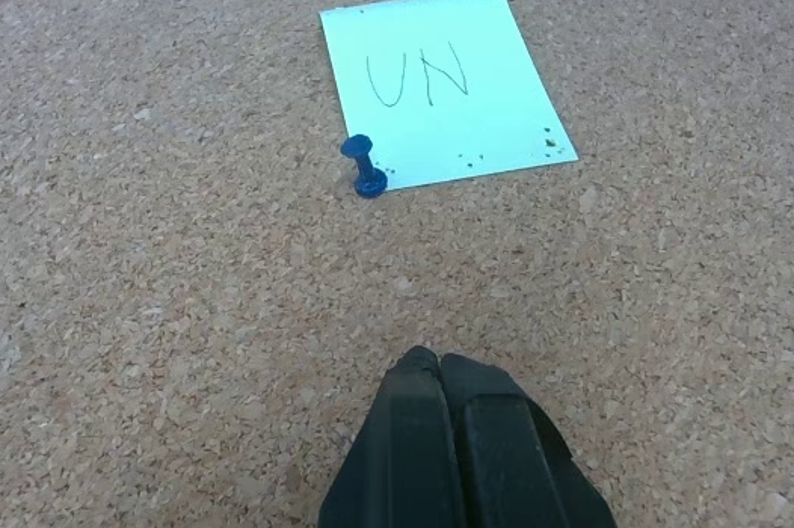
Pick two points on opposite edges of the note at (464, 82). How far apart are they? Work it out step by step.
Actual size ≈ 5.2 cm
Endpoints: (340, 103), (535, 71)
Size in the image = √((535 - 340)² + (103 - 71)²) = 198 px
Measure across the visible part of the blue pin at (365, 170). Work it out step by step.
Actual size ≈ 1.4 cm
Endpoints: (353, 137), (375, 196)
Size in the image = √((375 - 353)² + (196 - 137)²) = 63 px
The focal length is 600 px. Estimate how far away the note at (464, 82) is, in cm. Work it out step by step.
Depth = focal length · actual size / size in the image = 600 · 5.2 / 198 = 15.8 cm
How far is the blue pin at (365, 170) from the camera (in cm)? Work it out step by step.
Depth = focal length · actual size / size in the image = 600 · 1.4 / 63 = 13.3 cm
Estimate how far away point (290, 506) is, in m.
0.096
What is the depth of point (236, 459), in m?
0.100
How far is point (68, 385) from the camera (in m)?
0.108
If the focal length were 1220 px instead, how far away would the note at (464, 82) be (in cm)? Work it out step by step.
Depth = focal length · actual size / size in the image = 1220 · 5.2 / 198 = 32.0 cm
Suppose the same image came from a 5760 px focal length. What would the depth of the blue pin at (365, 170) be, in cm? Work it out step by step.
Depth = focal length · actual size / size in the image = 5760 · 1.4 / 63 = 128.0 cm
